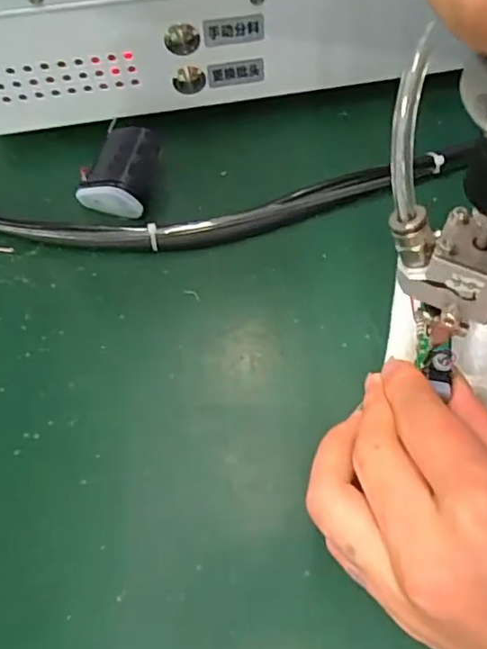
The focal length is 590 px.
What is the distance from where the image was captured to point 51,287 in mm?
300

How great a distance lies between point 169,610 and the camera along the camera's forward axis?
0.759 feet

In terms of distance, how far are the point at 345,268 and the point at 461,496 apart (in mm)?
150

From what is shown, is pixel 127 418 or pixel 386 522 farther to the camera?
pixel 127 418

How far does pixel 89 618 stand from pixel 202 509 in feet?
0.18

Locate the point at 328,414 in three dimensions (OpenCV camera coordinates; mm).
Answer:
(38, 40, 261)

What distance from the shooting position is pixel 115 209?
0.31 metres

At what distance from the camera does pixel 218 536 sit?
0.24 m

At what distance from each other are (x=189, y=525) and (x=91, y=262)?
0.14 meters

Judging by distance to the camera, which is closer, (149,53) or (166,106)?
(149,53)

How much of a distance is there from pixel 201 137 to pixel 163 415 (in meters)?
0.16

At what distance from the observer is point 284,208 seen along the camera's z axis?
0.993 ft

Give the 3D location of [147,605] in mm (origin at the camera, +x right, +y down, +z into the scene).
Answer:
(-36, 106, 233)

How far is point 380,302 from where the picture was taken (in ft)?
0.93

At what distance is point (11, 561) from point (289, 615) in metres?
0.11

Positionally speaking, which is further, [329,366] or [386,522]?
[329,366]

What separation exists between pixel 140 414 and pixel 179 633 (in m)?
0.09

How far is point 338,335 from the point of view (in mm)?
279

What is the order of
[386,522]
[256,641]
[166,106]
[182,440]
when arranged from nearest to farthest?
[386,522] < [256,641] < [182,440] < [166,106]

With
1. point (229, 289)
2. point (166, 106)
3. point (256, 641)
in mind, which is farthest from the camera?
point (166, 106)

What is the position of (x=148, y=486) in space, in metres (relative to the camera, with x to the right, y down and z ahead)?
(-0.039, 0.067, 0.254)

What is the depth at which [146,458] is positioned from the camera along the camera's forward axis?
10.19 inches

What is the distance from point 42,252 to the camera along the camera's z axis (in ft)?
1.01
